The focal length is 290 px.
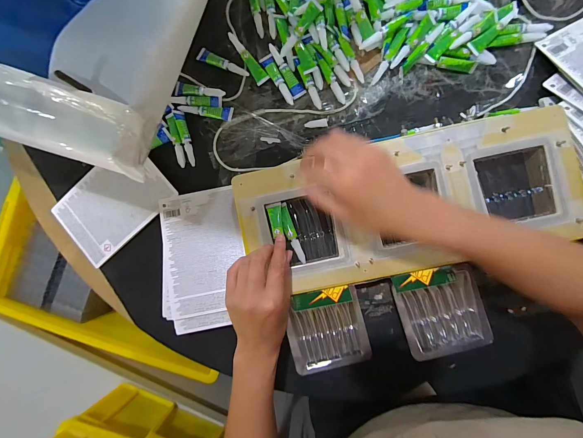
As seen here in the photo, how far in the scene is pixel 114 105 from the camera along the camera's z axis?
0.261 metres

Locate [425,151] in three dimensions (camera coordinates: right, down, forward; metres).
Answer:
(0.170, -0.085, 0.367)

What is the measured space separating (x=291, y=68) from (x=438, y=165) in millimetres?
240

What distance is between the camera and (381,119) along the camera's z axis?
1.344 feet

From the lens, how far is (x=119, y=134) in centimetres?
26.6

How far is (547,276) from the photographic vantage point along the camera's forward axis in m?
0.271

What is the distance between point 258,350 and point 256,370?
0.024 meters

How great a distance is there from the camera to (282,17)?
1.342ft

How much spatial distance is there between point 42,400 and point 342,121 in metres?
1.237

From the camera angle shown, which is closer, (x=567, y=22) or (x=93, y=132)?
(x=93, y=132)

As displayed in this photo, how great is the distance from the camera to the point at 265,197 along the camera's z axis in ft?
1.241

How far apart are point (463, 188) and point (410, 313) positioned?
0.173 meters

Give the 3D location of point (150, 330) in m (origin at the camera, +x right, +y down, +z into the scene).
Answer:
(-0.204, 0.161, 0.417)

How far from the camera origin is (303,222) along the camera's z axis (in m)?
0.383

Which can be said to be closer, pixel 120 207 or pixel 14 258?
pixel 120 207

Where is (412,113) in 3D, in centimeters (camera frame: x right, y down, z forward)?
(17.0, -14.9, 40.7)

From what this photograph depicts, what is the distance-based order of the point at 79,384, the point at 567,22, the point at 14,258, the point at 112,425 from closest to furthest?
the point at 567,22 → the point at 112,425 → the point at 14,258 → the point at 79,384

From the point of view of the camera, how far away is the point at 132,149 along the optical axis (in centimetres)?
28.0

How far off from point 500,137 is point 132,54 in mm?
419

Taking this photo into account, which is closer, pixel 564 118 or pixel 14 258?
pixel 564 118

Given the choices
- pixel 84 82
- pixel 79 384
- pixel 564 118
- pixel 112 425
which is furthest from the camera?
pixel 79 384

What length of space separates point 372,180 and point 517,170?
294mm

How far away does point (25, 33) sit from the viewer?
10.68 inches
